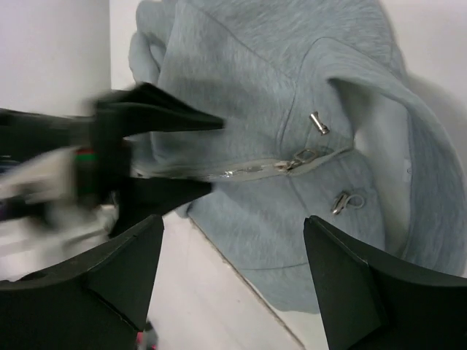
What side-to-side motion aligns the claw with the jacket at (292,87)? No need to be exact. Probably 58 millimeters to the right.
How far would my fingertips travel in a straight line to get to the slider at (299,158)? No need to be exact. Roughly 155 millimeters.
